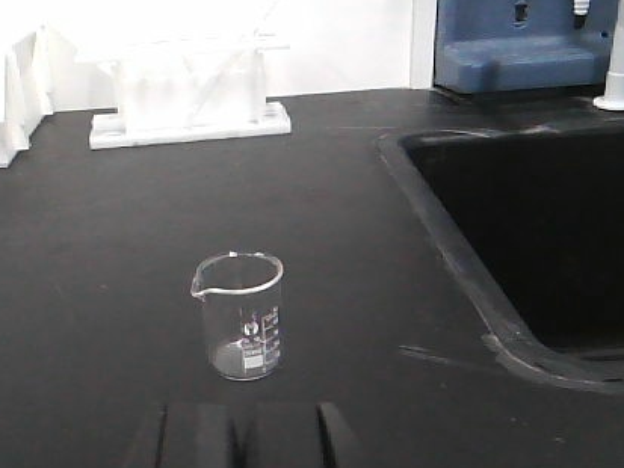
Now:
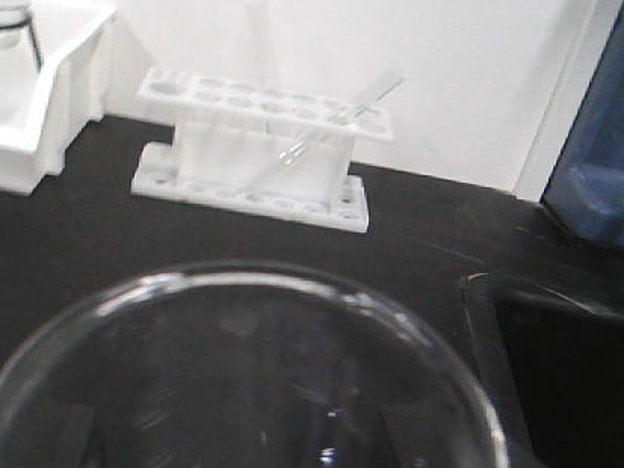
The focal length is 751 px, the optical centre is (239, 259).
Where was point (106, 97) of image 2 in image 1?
[52, 94]
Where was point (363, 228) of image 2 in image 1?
[287, 129]
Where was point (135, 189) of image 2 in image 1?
[93, 145]
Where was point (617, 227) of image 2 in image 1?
[491, 75]
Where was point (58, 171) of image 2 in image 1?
[26, 147]
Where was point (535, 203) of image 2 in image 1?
[429, 88]
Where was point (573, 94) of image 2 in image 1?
out of view
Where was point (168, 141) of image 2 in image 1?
[112, 111]
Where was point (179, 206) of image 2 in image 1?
[132, 148]
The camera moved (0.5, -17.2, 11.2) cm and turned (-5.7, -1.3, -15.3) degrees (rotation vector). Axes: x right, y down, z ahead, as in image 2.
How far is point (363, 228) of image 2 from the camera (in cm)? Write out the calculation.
In image 1: (287, 129)
Lens distortion: small
With the camera's turn undone = (287, 129) rotated by (5.7, 1.3, 15.3) degrees = (349, 71)
Shift in y = 71 - 228 = -157 px
Pixels from centre = 71 - 259 = -188 px
Depth = (focal length * move down - pixels from centre * move ahead) / shift = (751 * (-17.2) - (-188) * 11.2) / (-157) = (-12917.2 - (-2105.6)) / (-157) = -10811.6 / (-157) = 68.9 cm
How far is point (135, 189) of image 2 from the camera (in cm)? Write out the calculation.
In image 1: (93, 145)
Lens distortion: small
With the camera's turn undone = (93, 145) rotated by (5.7, 1.3, 15.3) degrees = (153, 35)
Shift in y = 35 - 189 = -154 px
Pixels from centre = 35 - 259 = -224 px
Depth = (focal length * move down - pixels from centre * move ahead) / shift = (751 * (-17.2) - (-224) * 11.2) / (-154) = (-12917.2 - (-2508.8)) / (-154) = -10408.4 / (-154) = 67.6 cm
